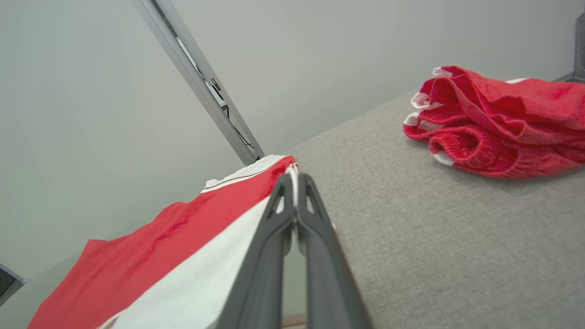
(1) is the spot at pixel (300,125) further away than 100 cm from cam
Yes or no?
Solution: No.
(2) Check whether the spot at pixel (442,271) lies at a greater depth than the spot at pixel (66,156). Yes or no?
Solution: No.
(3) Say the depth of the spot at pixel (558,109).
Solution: Looks like 15.3 cm.
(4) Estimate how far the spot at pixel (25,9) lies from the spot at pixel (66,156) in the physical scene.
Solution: Close to 36.6 cm.
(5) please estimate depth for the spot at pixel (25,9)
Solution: About 54.2 cm.
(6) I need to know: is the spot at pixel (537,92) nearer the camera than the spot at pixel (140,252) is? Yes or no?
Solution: Yes.
